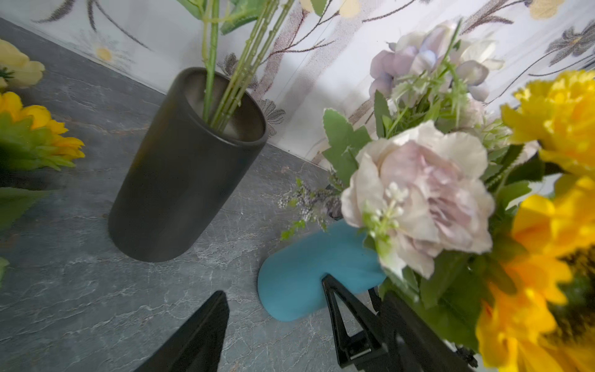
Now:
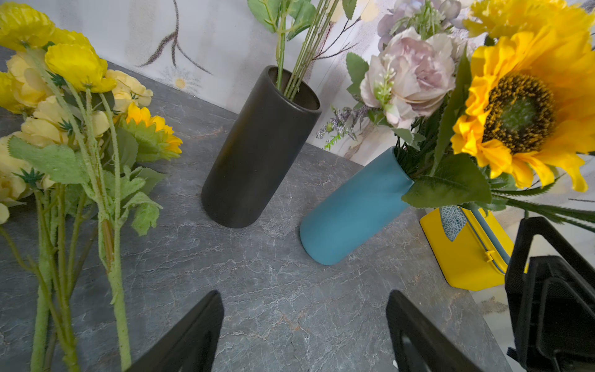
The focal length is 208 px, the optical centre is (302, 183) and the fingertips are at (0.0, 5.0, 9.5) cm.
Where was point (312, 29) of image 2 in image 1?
[260, 24]
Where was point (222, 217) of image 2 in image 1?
[135, 251]
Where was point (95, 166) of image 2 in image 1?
out of view
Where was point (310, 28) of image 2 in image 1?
[258, 21]
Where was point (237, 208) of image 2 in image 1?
[158, 240]
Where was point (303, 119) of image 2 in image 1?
[234, 153]
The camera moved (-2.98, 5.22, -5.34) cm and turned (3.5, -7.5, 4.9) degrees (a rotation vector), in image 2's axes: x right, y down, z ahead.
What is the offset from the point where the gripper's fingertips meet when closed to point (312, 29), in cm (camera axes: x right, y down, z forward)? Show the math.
In image 1: (260, 24)
Lens distortion: small
With the camera's turn undone = (260, 24) rotated by (-3.5, 7.5, -4.9) degrees = (277, 49)
Shift in x = 277 - 312 = -35 px
Pixels from centre = 277 - 302 = -25 px
Depth = (focal length * move right - pixels from centre * move ahead) / shift = (208 * (-2.98) - (-25) * (-5.34)) / (-35) = (-619.84 - 133.5) / (-35) = -753.34 / (-35) = 21.5 cm
Right of the camera ~ 1.0 cm
Down from the camera ~ -14.9 cm
Offset = (right, down, depth) - fingertips = (1.0, -14.9, 21.5) - (0.0, 5.0, 9.5) = (1.0, -19.9, 12.0) cm
Between the fingers? no
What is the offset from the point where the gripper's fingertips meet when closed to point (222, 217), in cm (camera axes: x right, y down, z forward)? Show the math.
In image 1: (135, 251)
Lens distortion: small
With the camera's turn undone = (135, 251) rotated by (-3.5, 7.5, -4.9) degrees = (179, 271)
Shift in y = 271 - 217 = 54 px
Pixels from centre = 271 - 183 = 88 px
Depth = (focal length * move down - pixels from centre * move ahead) / shift = (208 * 5.22 - 88 * (-5.34)) / 54 = (1085.76 - (-469.92)) / 54 = 1555.68 / 54 = 28.8 cm
Right of the camera ~ -11.1 cm
Down from the camera ~ 4.4 cm
Offset = (right, down, depth) - fingertips = (-11.1, 4.4, 28.8) - (0.0, 5.0, 9.5) = (-11.1, -0.6, 19.3) cm
Between the fingers? no
